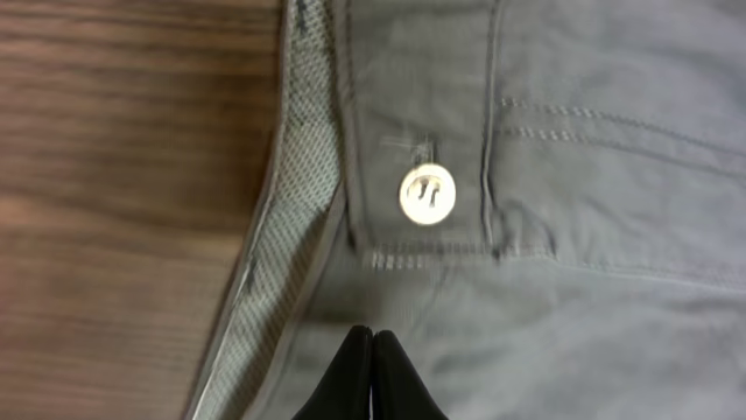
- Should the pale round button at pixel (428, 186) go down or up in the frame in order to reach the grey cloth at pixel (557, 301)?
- down
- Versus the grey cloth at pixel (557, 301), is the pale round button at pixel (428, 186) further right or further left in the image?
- left
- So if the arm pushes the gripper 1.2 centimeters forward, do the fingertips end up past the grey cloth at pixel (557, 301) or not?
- no
